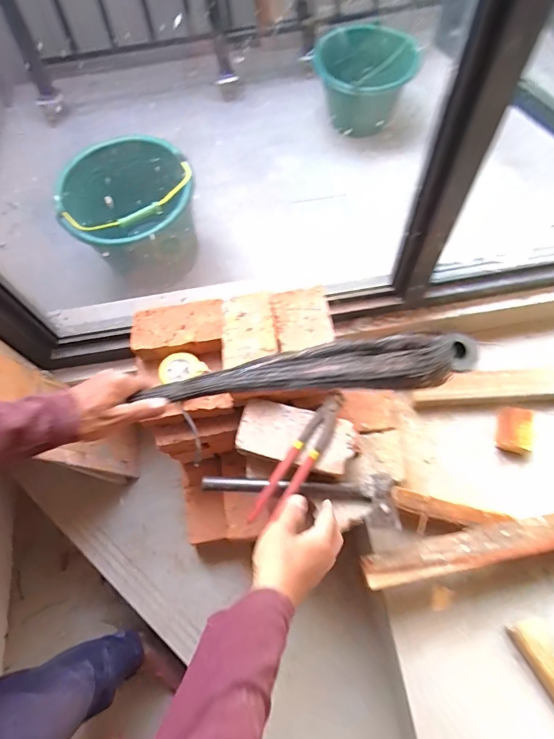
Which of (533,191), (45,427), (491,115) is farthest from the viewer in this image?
(533,191)

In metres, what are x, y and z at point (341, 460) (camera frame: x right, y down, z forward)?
(0.091, 0.129, 0.617)

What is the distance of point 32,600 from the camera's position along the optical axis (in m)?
1.027

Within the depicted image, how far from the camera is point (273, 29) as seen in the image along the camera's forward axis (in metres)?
1.273

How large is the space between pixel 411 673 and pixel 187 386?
583 millimetres

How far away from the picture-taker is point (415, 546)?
66.5cm

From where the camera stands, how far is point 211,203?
1159 mm

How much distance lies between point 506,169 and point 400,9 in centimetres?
57.1

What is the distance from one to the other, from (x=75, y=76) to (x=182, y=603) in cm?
145.7

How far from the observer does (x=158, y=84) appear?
1350 mm

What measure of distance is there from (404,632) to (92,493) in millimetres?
675

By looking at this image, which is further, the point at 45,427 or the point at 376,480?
the point at 376,480

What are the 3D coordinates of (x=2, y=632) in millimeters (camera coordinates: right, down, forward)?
(-619, 594, 984)

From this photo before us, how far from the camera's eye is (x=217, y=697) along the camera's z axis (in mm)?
318

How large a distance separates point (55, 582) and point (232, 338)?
0.819 metres

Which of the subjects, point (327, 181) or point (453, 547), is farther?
point (327, 181)

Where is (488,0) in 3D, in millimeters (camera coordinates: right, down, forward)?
(191, -334, 395)

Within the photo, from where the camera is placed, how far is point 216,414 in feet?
2.349

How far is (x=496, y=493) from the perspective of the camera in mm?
755

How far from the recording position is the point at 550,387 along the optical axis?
783 mm

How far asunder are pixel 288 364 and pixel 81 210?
0.726 m

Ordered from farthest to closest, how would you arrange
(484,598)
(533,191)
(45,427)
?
(533,191) > (484,598) > (45,427)

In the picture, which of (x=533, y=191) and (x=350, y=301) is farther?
(x=533, y=191)
